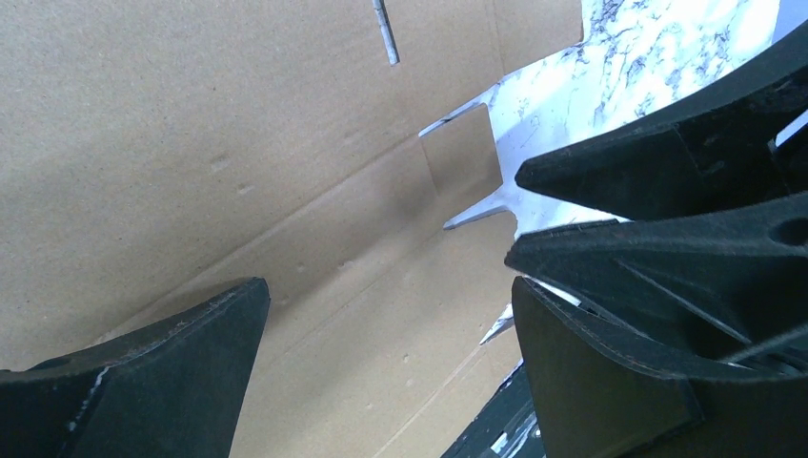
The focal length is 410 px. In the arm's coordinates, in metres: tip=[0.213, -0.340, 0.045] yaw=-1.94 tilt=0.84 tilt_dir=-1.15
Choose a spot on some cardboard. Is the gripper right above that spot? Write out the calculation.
Cardboard: pixel (217, 159)
Where the gripper would land: (343, 261)
Error right in the image ~ -0.044 m
Error up in the image ~ 0.046 m
Image right, in the arm's axes = (cos(yaw), sin(yaw)) = (cos(-1.94), sin(-1.94)) = (-0.361, -0.933)
Image up, in the arm's axes = (-sin(yaw), cos(yaw)) = (0.933, -0.361)
Move = error right * image right + error up * image up = -0.044 * (-0.361, -0.933) + 0.046 * (0.933, -0.361) = (0.059, 0.024) m
Target = tip + move = (0.213, -0.340) + (0.059, 0.024) = (0.272, -0.316) m
Distance to move = sqrt(0.059**2 + 0.024**2) = 0.064 m
Lined up (within 0.02 m)? 0.064 >= 0.02, so no
